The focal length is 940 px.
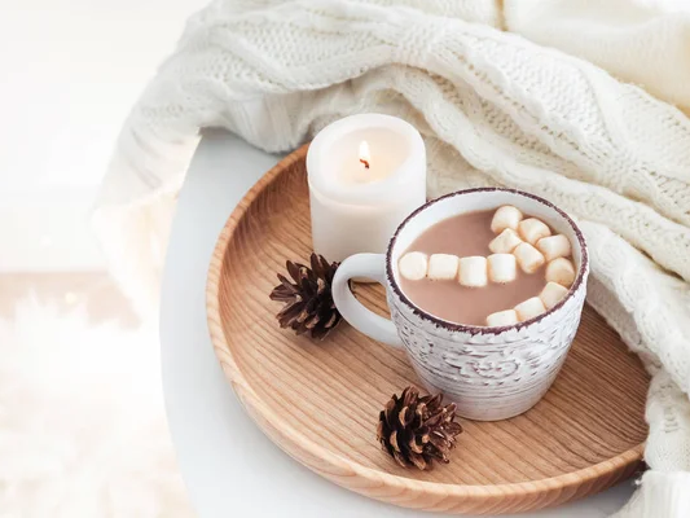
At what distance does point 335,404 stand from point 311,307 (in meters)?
0.07

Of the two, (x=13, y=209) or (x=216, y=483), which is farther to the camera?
(x=13, y=209)

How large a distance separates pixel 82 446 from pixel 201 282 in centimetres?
62

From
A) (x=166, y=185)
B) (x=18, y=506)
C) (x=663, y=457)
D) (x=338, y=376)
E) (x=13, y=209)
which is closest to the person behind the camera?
(x=663, y=457)

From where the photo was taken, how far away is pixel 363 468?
57 cm

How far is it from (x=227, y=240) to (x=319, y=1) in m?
0.20

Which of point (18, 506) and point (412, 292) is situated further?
point (18, 506)

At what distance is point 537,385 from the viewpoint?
0.59 metres

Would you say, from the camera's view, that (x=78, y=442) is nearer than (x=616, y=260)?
No

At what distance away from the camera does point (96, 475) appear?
1.24 m

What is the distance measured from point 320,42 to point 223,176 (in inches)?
5.9

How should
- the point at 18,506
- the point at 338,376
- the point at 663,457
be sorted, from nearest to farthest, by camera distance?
the point at 663,457 → the point at 338,376 → the point at 18,506

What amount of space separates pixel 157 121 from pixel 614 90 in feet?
1.26

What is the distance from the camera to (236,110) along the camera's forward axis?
789 mm

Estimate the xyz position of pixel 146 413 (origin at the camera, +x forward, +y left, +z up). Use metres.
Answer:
(1.30, 0.27, -0.21)

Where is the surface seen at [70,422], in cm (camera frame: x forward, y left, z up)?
(128, 37, -22)

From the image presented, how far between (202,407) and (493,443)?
0.20 metres

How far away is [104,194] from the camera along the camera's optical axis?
2.94 ft

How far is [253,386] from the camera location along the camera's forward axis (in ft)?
2.15

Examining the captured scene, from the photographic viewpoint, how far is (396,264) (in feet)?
1.92

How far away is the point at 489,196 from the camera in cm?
62

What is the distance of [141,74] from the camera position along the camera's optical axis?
4.79ft

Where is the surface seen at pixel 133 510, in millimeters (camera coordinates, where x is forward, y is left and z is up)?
(1211, 271, -324)
